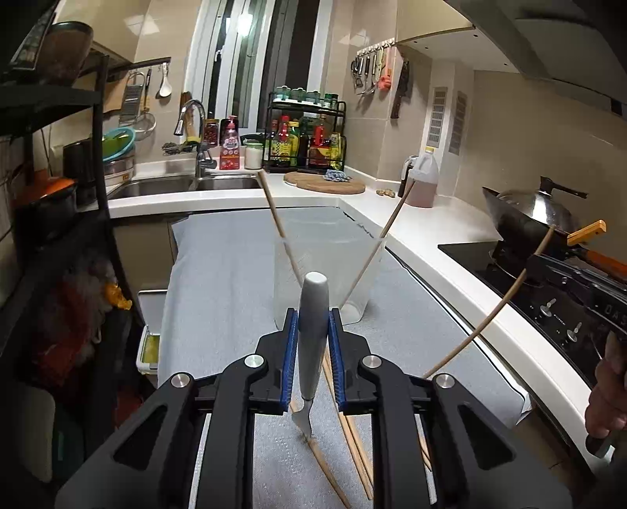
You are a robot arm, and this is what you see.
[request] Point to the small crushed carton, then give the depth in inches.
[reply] Can't see any small crushed carton.
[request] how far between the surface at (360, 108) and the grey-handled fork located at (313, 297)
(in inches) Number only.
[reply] 46.4
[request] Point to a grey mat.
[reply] (219, 281)
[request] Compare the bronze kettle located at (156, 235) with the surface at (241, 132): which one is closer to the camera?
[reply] Not in the image.
